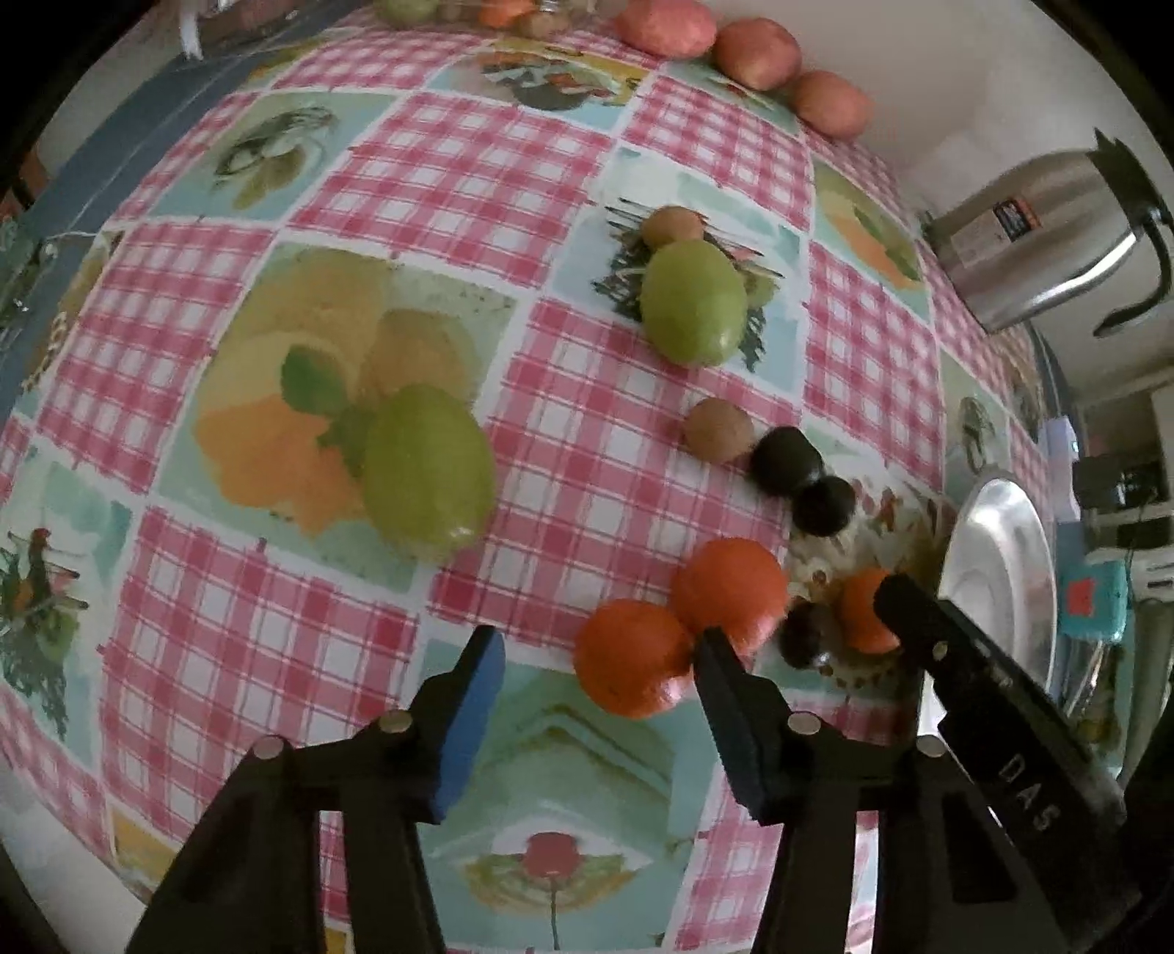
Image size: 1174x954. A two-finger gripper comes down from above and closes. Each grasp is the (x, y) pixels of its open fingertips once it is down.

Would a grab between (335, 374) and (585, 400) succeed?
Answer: No

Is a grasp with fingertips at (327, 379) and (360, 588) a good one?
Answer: No

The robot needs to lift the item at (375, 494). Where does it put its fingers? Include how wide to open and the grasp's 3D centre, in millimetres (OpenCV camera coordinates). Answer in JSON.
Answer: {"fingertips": [[345, 468], [530, 492]], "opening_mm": 60, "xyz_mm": [-49, -11, 132]}

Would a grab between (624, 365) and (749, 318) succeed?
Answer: Yes

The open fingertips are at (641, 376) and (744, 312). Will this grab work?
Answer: Yes

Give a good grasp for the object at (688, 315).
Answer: [[579, 321], [760, 319]]

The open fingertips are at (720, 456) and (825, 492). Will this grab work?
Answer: No

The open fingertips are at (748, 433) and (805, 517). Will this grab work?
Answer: No

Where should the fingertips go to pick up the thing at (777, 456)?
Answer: [[730, 523], [816, 437]]

